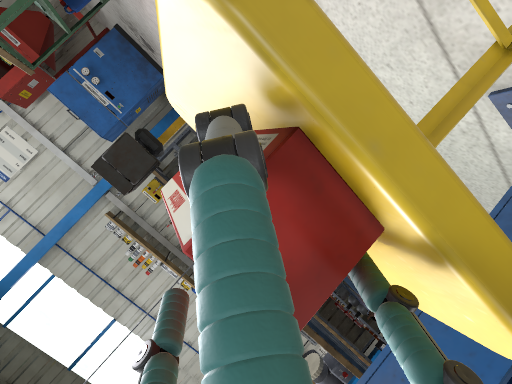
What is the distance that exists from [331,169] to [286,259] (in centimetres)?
4.4

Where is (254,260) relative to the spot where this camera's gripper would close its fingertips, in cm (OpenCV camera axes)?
(0.0, -1.5, -12.3)

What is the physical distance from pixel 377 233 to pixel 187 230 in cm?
9.0

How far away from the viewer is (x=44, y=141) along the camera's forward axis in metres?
3.740

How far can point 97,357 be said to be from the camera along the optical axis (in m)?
4.099

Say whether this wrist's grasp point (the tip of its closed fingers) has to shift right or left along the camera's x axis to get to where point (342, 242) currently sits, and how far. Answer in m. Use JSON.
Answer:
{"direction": "right", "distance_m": 0.041}

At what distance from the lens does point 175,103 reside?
1.030 ft

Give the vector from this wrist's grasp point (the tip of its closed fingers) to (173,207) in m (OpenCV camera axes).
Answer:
(-0.048, -0.016, 0.015)

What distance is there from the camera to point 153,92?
3518 millimetres

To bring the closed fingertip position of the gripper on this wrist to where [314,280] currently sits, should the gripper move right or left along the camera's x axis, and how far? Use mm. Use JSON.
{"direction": "right", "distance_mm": 27}

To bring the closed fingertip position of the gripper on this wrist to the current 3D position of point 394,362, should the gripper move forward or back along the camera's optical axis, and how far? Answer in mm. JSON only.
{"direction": "forward", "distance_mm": 433}

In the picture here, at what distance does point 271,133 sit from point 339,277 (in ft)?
0.248

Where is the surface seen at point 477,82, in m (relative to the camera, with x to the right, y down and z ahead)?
(0.333, -0.165, 0.484)

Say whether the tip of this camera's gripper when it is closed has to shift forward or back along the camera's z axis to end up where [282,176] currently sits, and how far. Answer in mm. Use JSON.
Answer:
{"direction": "back", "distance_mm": 39}

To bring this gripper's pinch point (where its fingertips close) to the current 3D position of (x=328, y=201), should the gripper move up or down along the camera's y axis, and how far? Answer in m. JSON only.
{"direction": "up", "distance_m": 0.021}

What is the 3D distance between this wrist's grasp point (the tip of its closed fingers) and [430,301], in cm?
12.6

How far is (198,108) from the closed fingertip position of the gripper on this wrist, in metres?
0.129

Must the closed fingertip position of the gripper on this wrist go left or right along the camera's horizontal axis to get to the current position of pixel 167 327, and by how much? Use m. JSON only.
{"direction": "left", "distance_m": 0.045}

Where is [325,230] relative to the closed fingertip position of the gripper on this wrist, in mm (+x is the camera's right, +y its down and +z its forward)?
(32, -8, -28)

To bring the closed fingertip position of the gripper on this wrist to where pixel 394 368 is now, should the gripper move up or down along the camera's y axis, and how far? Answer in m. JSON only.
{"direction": "down", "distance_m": 0.303}
